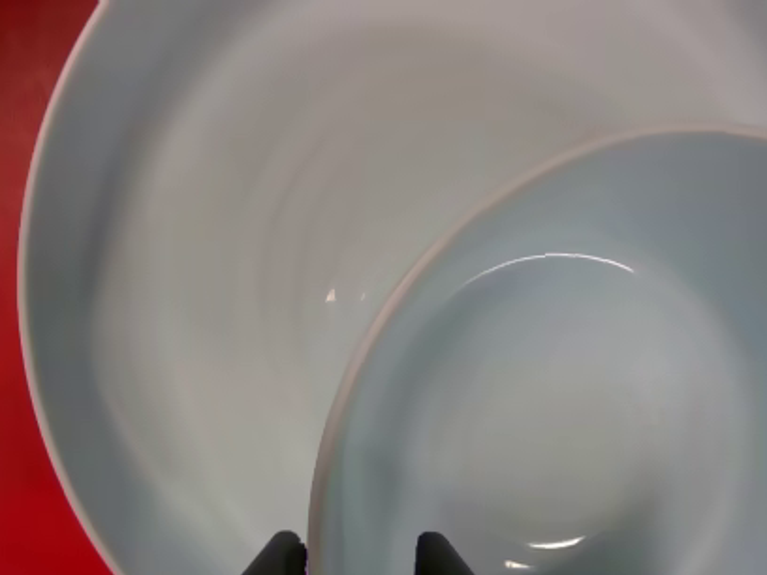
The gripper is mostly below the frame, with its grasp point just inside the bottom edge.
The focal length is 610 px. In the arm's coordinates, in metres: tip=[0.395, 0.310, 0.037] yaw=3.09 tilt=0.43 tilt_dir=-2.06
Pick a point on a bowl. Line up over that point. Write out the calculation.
Bowl: pixel (651, 404)
Where the gripper would land: (323, 487)
Gap right in the image ≈ 0.069 m
Gap up in the image ≈ 0.020 m
Image right, in the arm's axes = (cos(yaw), sin(yaw)) = (cos(3.09), sin(3.09)) = (-0.999, 0.052)
Image up, in the arm's axes = (-sin(yaw), cos(yaw)) = (-0.052, -0.999)
Move = gap right × image right + gap up × image up = 0.069 × (-0.999, 0.052) + 0.020 × (-0.052, -0.999) = (-0.070, -0.016) m
Target = tip + move = (0.395, 0.310) + (-0.070, -0.016) = (0.325, 0.294) m
Distance to move = √((-0.070)² + (-0.016)²) = 0.072 m
Lined up already (within 0.02 m)? 0.072 ≥ 0.02, so no
